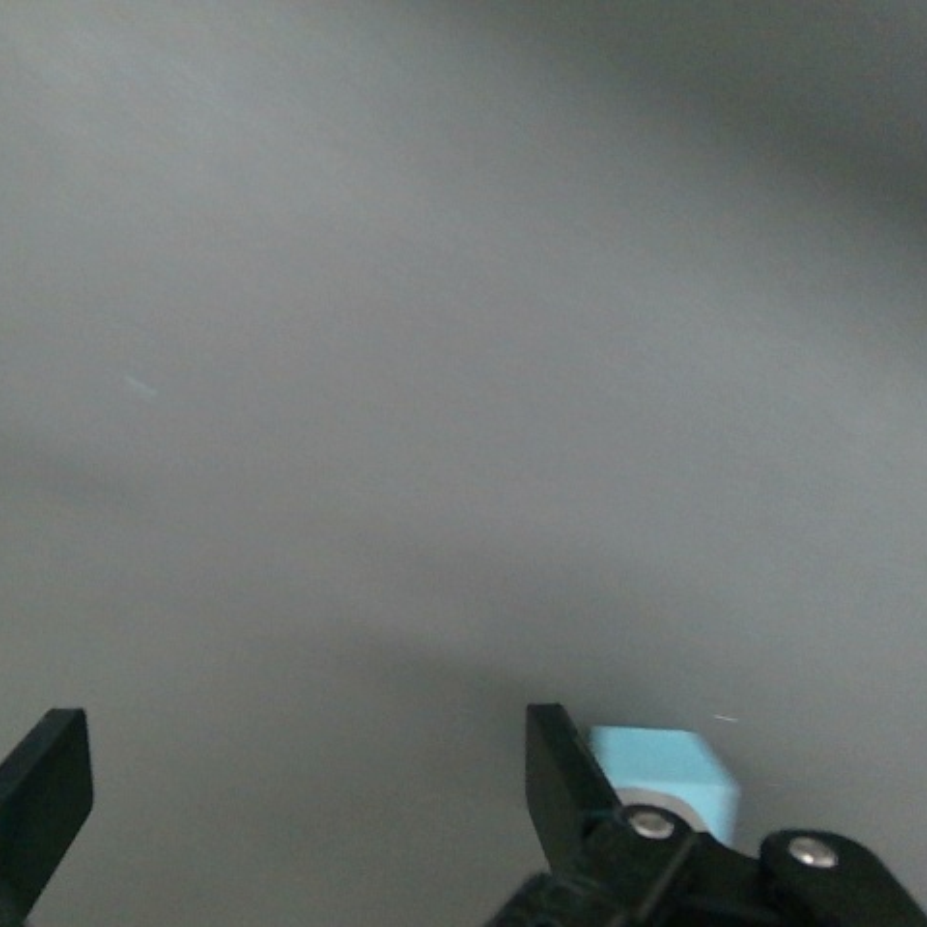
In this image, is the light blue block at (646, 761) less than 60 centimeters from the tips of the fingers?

Yes.

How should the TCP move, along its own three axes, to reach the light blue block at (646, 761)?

Right: 18.1 centimeters, down: 13.4 centimeters, forward: 26.7 centimeters.

